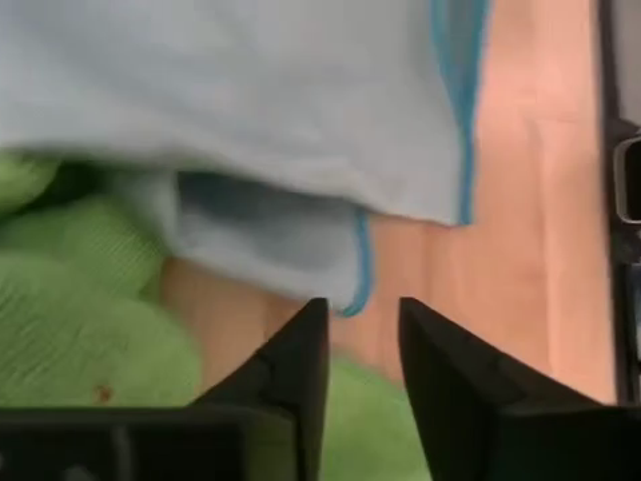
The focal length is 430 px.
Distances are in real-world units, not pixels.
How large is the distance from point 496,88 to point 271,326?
153mm

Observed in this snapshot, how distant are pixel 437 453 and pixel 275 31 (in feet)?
0.502

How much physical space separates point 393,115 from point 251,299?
0.316 feet

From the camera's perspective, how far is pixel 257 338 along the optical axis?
0.520 ft

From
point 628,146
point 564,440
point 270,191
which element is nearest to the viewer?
point 564,440

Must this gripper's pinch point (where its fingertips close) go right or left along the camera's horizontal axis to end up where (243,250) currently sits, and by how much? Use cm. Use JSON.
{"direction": "left", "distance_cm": 3.9}

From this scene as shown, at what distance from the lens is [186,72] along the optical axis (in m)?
0.152

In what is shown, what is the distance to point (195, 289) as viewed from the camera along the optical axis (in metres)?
0.152

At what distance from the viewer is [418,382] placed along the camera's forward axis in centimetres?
8.8

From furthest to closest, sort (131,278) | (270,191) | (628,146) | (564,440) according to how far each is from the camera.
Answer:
(628,146) > (270,191) > (131,278) > (564,440)

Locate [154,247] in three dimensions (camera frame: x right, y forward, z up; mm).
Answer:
(-56, 145, -2)

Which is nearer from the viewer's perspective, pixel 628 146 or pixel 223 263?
pixel 223 263

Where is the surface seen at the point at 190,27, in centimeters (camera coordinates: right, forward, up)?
(-4.6, 15.4, 7.6)

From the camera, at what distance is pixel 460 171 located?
7.64 inches

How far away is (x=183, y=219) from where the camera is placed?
0.495ft

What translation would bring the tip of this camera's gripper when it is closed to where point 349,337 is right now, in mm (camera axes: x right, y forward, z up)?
(0, 61, -18)

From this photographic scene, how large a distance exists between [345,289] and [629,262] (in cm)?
16.6

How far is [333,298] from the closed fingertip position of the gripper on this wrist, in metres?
0.058

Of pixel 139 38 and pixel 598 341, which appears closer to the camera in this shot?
pixel 139 38

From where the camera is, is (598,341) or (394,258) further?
(598,341)

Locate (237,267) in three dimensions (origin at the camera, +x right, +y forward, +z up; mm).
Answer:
(-30, 154, -10)

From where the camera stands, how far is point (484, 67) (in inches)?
8.02

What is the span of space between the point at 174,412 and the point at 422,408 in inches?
2.51

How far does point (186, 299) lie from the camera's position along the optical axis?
0.150 metres

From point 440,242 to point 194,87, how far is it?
0.117 meters

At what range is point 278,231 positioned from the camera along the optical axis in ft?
0.528

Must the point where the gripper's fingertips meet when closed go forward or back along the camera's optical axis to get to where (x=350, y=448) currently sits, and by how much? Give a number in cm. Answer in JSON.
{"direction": "forward", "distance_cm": 3.8}
